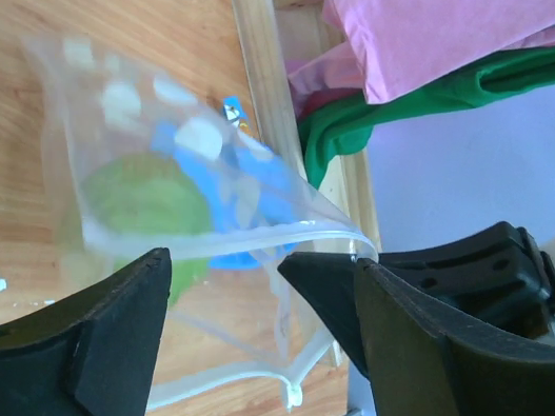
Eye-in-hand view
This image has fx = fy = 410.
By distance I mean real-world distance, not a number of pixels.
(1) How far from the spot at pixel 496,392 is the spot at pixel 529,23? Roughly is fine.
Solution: About 0.35 m
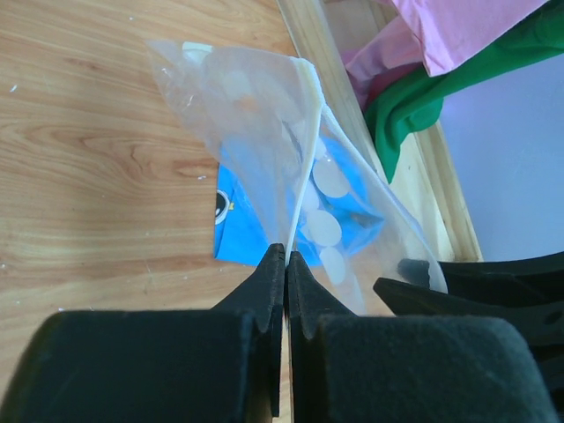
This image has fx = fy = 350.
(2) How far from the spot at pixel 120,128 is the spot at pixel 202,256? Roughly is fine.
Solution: About 0.14 m
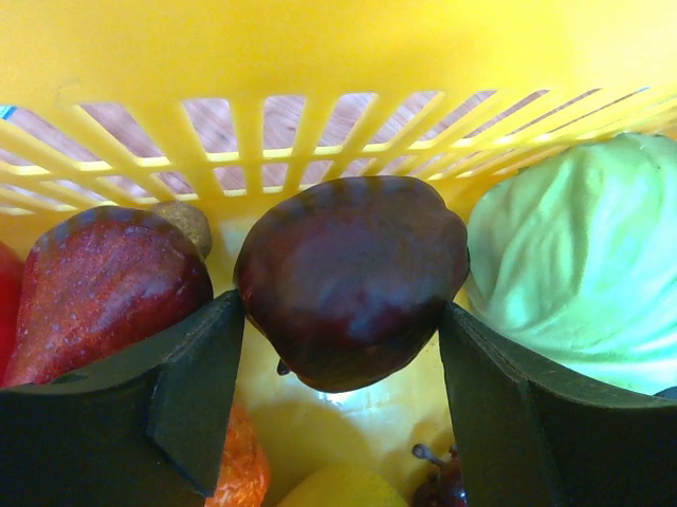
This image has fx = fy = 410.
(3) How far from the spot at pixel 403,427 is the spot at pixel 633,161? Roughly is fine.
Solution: About 0.15 m
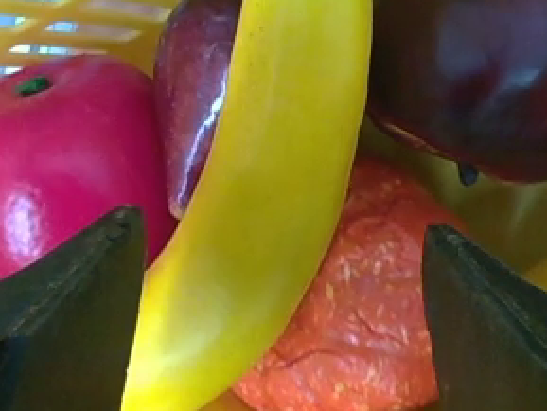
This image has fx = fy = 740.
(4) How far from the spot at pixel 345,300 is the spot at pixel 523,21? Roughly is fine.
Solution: About 0.08 m
